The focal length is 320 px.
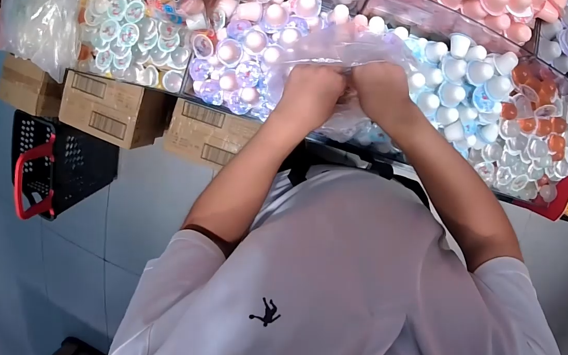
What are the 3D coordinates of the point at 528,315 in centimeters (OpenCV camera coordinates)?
(24.6, 15.6, 23.5)

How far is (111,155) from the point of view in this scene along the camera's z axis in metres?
1.52

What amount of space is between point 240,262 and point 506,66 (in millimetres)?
516

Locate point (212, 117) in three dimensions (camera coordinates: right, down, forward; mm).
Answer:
(-232, -191, 1005)

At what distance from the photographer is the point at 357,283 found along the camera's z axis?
268mm

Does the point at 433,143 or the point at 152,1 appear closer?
the point at 433,143

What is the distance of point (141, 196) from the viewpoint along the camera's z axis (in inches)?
60.64

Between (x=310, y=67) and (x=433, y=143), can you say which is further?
(x=310, y=67)

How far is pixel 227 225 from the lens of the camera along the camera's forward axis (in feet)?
1.44

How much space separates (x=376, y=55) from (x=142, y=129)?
74.3 cm

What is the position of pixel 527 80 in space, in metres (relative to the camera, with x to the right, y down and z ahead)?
(0.445, -0.163, 0.435)

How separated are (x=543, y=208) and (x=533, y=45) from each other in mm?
471

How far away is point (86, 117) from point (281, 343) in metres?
0.97

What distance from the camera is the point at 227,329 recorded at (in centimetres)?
23.5

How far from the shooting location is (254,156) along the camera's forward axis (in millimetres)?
446

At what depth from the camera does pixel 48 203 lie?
3.209 ft

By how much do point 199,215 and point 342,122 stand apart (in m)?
0.27

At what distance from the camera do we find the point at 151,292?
0.29 meters

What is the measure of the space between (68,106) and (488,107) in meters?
1.16

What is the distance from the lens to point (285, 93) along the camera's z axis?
454mm

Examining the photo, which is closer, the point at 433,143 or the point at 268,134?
the point at 433,143
